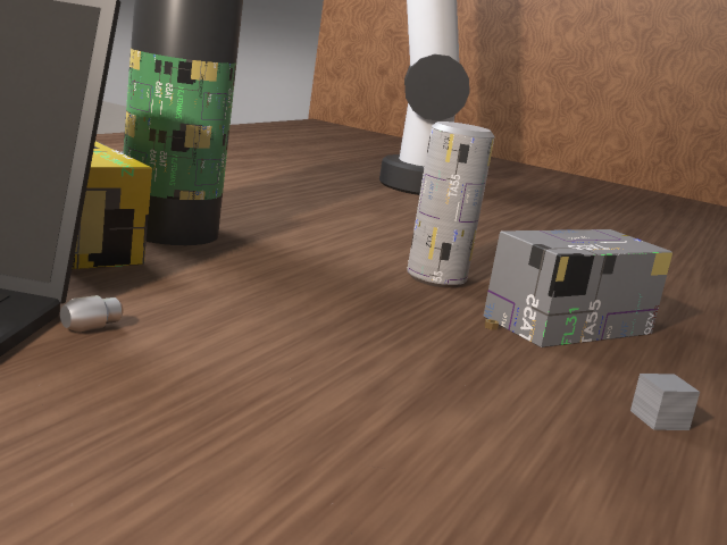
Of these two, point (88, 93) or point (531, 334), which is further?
point (531, 334)

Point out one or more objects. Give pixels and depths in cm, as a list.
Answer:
- box (575,285): 63.4 cm
- can (450,203): 72.1 cm
- plug (90,312): 52.9 cm
- block (665,402): 52.0 cm

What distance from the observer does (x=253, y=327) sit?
0.588 meters

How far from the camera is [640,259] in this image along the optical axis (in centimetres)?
66.7

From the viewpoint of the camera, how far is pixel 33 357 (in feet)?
1.617

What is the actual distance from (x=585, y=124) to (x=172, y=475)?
1259 millimetres

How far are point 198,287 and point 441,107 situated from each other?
21.69 inches

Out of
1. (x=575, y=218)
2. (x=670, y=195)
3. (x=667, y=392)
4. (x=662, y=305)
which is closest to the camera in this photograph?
(x=667, y=392)

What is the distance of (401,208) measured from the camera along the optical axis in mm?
1036

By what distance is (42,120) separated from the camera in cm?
55.6

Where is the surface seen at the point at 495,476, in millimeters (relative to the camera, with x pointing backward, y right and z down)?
(-440, 66, 102)

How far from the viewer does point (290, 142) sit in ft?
4.587

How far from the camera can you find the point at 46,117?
1.823 ft

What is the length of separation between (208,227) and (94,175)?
145 mm

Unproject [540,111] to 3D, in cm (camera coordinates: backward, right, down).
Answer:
(-154.2, 31.0, -28.2)

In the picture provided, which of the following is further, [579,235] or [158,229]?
[158,229]

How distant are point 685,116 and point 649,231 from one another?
15.80 inches

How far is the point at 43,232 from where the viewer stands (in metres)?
0.553
